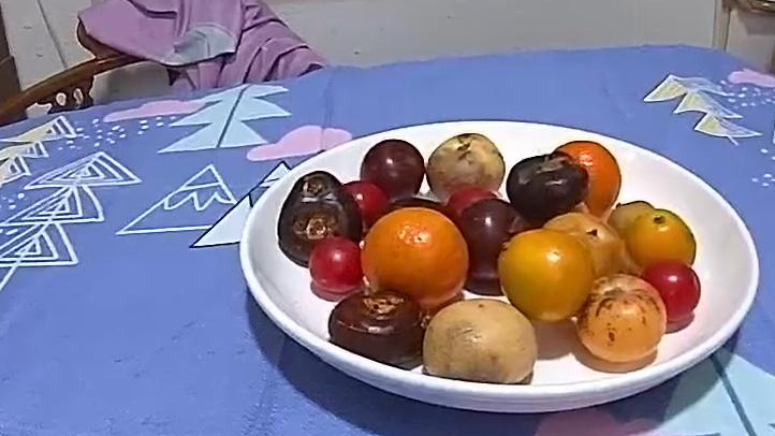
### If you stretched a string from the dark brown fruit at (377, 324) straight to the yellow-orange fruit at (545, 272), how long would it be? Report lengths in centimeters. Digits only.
7

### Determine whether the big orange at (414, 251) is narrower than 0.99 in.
No.

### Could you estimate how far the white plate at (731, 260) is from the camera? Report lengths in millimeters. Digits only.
298

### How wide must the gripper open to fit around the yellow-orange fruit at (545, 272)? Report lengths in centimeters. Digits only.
4

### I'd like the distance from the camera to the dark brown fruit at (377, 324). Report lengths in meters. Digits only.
0.26

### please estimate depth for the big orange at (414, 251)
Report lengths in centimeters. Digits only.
28

